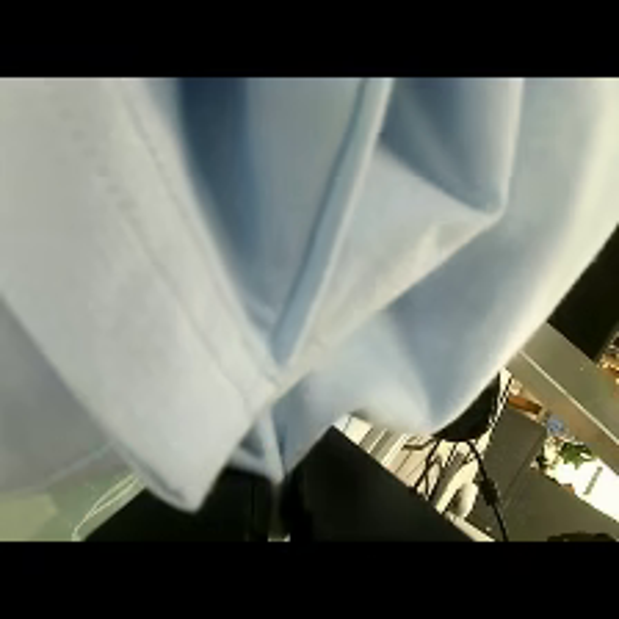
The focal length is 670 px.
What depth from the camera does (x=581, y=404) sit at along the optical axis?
317mm
